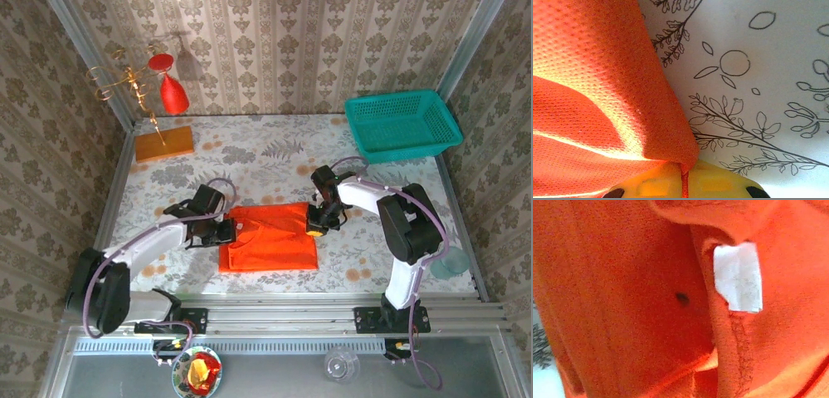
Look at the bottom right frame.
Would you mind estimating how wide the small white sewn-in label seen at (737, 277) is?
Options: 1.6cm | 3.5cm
1.6cm
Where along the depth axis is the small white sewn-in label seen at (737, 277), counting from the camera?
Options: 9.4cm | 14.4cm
9.4cm
